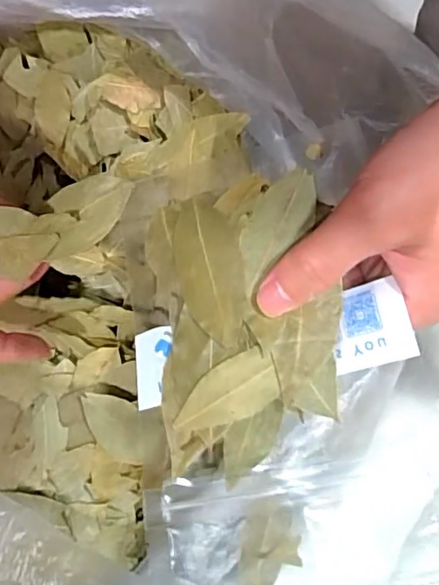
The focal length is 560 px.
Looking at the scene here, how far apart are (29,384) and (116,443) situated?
0.062 meters

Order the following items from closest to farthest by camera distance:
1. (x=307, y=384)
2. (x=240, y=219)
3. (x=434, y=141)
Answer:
1. (x=434, y=141)
2. (x=307, y=384)
3. (x=240, y=219)

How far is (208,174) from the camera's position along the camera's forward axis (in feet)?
1.124

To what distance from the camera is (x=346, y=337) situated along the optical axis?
0.226 meters

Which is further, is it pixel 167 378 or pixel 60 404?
pixel 60 404

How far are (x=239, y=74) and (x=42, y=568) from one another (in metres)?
0.279

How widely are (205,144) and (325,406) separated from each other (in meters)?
0.193

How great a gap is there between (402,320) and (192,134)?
19.7 cm

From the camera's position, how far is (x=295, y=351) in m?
0.225

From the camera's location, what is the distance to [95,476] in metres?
0.338

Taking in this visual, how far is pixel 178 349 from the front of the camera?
236mm

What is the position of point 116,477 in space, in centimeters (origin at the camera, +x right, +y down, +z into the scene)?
(-6.0, 10.8, 34.1)

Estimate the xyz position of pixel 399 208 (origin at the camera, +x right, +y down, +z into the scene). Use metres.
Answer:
(0.063, -0.029, 0.193)

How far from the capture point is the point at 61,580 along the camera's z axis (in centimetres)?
21.1

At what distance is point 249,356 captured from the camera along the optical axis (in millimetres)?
225

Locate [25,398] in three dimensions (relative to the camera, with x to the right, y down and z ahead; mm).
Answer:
(-111, 61, 330)

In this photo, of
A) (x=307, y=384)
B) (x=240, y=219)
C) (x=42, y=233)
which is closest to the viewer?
(x=307, y=384)

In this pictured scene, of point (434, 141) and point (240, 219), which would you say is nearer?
point (434, 141)

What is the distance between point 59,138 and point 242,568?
0.915 ft

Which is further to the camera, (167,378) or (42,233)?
(42,233)

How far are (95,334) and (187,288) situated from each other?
111 millimetres

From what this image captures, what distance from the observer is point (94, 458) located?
0.335 m

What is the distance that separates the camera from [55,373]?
32.9 centimetres
